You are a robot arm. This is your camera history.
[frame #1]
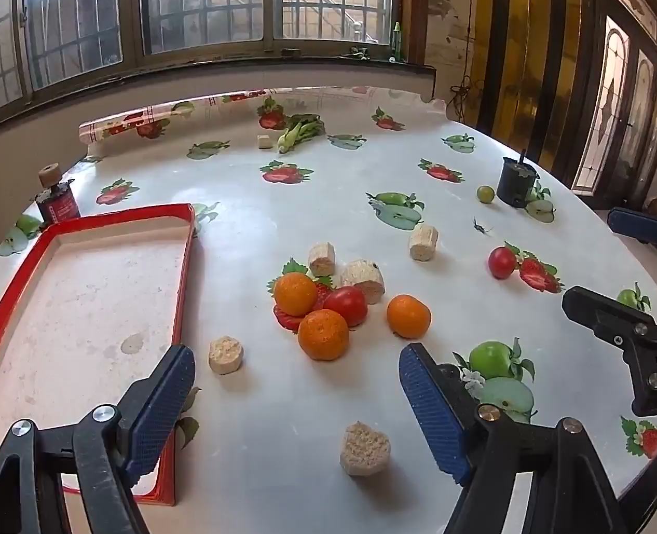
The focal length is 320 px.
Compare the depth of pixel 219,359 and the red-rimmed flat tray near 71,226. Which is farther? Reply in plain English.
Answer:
The red-rimmed flat tray near 71,226.
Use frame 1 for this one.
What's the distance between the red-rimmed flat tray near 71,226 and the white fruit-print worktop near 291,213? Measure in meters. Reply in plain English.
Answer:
0.281 m or so.
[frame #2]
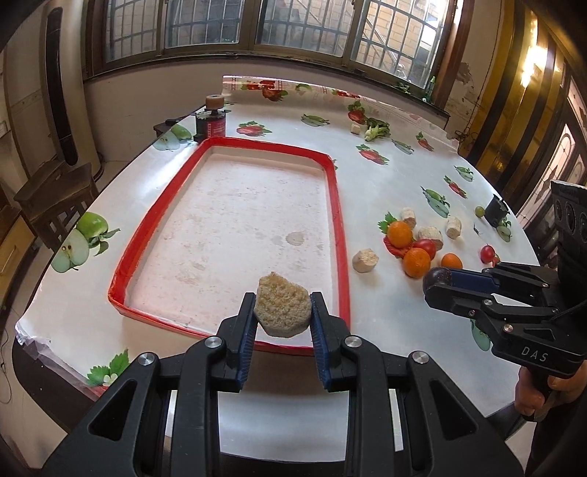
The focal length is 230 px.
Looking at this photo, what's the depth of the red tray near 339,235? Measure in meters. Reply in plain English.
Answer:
Approximately 0.237 m.
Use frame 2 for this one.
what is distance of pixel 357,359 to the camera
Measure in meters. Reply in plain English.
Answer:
I'd say 0.069 m.
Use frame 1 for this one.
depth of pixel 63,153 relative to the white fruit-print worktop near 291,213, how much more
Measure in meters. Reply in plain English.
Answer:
0.696 m behind.
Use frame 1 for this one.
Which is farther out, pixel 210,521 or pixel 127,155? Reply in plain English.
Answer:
Pixel 127,155, I'd say.
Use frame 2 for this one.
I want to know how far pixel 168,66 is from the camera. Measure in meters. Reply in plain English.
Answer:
It's about 1.015 m away.
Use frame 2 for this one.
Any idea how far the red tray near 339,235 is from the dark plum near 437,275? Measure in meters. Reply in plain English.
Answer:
About 0.116 m.
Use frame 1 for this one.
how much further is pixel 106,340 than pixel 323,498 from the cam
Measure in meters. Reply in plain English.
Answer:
The gap is 0.062 m.
